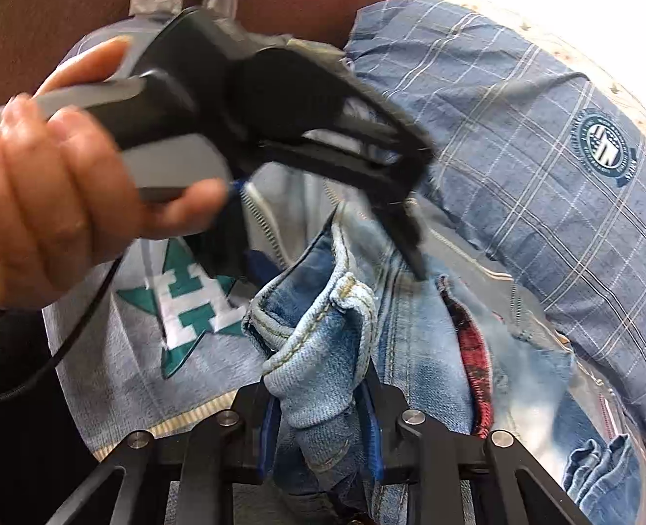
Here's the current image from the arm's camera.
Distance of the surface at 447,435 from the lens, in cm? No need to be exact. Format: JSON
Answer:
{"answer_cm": 7}
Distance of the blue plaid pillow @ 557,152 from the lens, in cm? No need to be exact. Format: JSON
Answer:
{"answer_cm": 39}
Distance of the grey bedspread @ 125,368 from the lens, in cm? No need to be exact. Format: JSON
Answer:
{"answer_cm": 14}
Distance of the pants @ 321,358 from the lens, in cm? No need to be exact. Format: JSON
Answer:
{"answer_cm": 10}
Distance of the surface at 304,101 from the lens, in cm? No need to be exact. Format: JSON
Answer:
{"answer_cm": 9}
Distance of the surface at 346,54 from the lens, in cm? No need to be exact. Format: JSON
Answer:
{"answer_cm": 57}
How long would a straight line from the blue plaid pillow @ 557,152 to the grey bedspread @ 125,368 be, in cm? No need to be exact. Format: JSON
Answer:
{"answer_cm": 64}
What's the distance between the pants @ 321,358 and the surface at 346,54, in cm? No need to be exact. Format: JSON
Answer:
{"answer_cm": 69}
